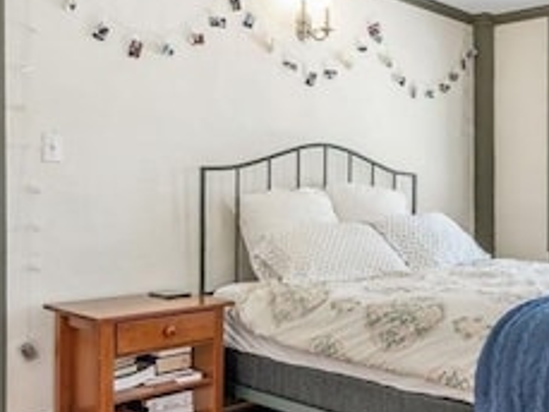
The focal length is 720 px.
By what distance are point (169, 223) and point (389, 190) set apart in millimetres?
1280

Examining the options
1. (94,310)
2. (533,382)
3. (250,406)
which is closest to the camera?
(533,382)

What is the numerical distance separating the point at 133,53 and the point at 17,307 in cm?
115

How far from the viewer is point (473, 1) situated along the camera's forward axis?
15.3 ft

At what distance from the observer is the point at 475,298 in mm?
2464

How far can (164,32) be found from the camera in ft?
11.4

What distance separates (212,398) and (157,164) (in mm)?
1082

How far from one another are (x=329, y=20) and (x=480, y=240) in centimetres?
195

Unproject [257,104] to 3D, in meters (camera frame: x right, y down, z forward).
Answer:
(-0.06, -0.52, 3.82)

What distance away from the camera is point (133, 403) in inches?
120

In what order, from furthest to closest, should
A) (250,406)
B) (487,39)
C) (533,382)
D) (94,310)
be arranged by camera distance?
(487,39) → (250,406) → (94,310) → (533,382)

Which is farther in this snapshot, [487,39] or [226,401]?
[487,39]

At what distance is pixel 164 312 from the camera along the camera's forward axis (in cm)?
291

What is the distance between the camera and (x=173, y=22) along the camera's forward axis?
11.5 ft

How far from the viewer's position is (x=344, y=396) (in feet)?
9.12

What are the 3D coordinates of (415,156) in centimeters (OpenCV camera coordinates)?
(93, -32, 464)

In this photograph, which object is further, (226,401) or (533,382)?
(226,401)

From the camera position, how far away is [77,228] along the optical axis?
128 inches

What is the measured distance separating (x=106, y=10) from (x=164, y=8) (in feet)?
0.91

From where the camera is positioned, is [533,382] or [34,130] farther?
[34,130]

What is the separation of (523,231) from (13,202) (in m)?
3.21

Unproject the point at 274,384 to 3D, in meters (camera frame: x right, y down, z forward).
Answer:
(0.02, 0.75, 3.12)

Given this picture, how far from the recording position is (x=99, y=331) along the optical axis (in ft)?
9.19
